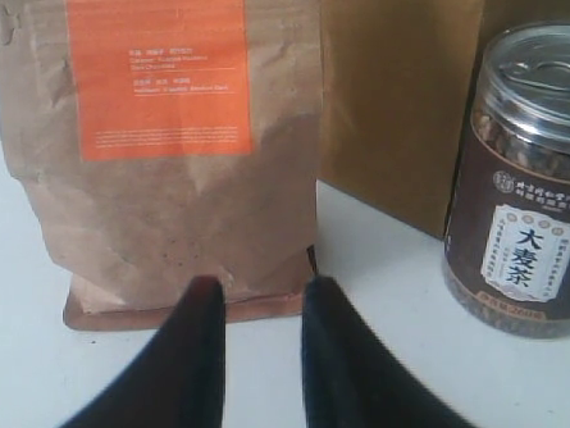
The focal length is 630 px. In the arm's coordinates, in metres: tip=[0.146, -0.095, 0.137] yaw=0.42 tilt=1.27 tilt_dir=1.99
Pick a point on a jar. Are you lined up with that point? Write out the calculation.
Jar: pixel (562, 162)
Where the gripper would land if it went straight down: below the image
Gap right in the image ≈ 0.107 m
Gap up in the image ≈ 0.101 m
Image right, in the arm's axes = (cos(yaw), sin(yaw)) = (cos(0.42), sin(0.42)) = (0.913, 0.408)
Image up, in the arm's axes = (-sin(yaw), cos(yaw)) = (-0.408, 0.913)
Move = gap right · image right + gap up · image up = 0.107 · (0.913, 0.408) + 0.101 · (-0.408, 0.913) = (0.056, 0.136) m
New position = tip + move = (0.146, -0.095) + (0.056, 0.136) = (0.202, 0.041) m
Length of the move = √(0.056² + 0.136²) = 0.147 m
Lined up (within 0.02 m)? 0.147 ≥ 0.02, so no
